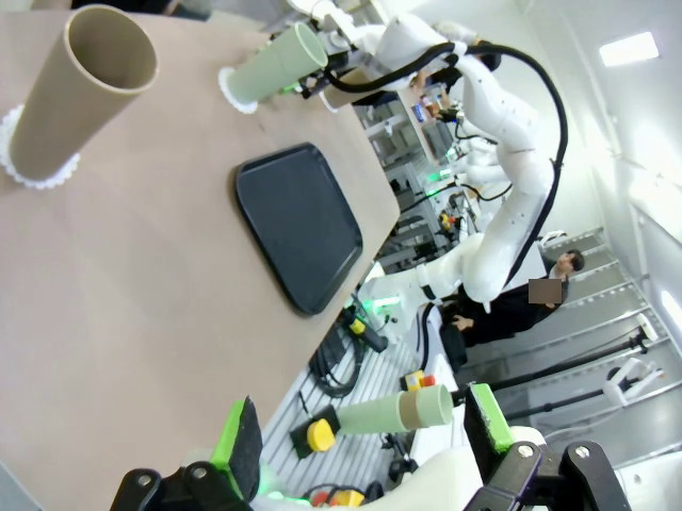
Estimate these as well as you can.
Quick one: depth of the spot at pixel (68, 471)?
22.9 cm
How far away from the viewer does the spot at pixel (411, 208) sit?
254.8 cm
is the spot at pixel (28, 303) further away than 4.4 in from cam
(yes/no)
yes
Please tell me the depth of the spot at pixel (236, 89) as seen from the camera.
60.6 cm
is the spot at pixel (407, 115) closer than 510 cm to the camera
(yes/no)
yes
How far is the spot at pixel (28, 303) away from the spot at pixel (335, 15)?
67.0 cm
